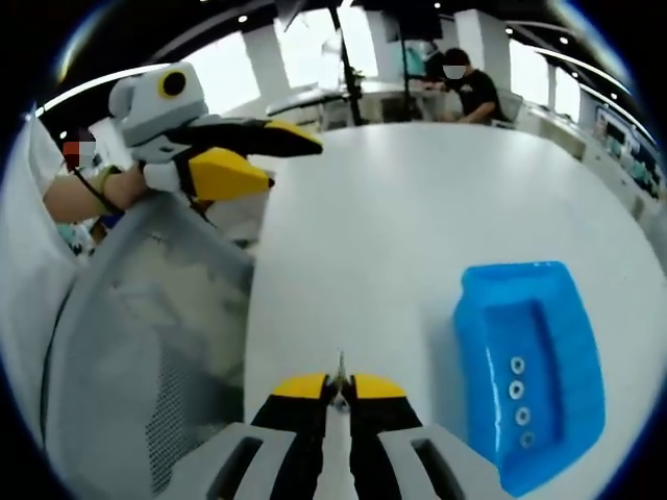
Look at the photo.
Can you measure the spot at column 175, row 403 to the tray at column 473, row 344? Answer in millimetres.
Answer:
Approx. 254mm.
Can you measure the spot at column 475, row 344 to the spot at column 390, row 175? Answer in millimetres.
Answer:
Approx. 309mm.
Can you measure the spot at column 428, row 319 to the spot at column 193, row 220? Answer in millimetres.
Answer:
Approx. 259mm.
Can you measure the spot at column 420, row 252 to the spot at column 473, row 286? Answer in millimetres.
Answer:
Approx. 103mm.
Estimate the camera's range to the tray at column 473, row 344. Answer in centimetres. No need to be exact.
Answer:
Approx. 13cm.
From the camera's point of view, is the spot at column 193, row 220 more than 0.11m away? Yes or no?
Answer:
Yes.
